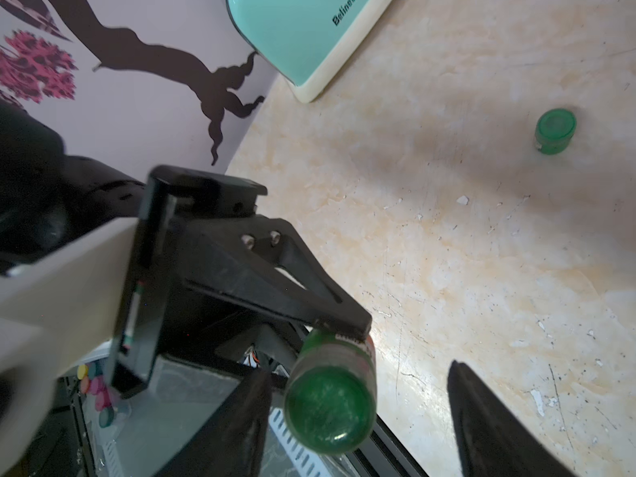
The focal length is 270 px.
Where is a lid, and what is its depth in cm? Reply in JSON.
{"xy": [330, 405], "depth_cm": 9.2}
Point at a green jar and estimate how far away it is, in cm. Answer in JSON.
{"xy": [557, 125], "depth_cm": 27.1}
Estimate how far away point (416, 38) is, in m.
0.413
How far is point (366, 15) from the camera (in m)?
0.412
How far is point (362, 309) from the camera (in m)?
0.122
